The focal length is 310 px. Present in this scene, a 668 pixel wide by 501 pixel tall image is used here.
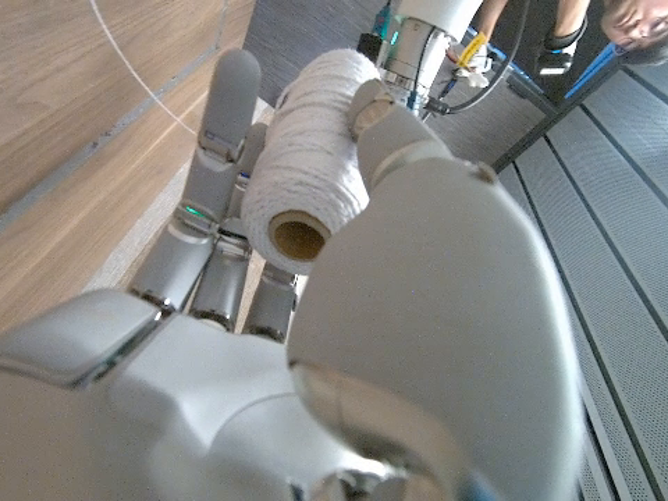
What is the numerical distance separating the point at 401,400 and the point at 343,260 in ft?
0.086

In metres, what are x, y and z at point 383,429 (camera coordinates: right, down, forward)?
(0.008, 0.027, 0.050)

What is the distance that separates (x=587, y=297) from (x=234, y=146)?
1.474 meters

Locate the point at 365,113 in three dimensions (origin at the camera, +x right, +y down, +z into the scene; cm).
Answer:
(1.0, -4.3, 10.8)

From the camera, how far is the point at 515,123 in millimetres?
1769

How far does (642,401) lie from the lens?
1029 mm

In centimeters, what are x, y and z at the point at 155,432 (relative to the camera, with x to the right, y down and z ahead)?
(-3.0, 2.8, 4.6)

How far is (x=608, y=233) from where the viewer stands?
127.6 cm

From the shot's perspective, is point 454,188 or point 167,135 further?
point 167,135

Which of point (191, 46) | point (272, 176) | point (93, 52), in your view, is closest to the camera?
point (272, 176)

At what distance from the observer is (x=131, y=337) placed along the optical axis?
5.9 centimetres

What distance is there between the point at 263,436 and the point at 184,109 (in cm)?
70.9

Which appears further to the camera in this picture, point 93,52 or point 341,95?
point 93,52

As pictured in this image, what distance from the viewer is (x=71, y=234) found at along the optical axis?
38.7cm

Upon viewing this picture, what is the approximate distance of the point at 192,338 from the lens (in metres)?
0.063

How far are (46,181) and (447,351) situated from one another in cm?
42.2

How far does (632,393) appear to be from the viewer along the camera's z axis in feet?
3.447

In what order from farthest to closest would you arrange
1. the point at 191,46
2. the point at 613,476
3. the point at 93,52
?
the point at 613,476 → the point at 191,46 → the point at 93,52

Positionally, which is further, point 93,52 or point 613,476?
point 613,476

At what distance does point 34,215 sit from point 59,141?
8.1 cm

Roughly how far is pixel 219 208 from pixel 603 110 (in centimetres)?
189.7

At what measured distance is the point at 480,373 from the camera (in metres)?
0.050

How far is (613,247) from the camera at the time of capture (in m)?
1.248
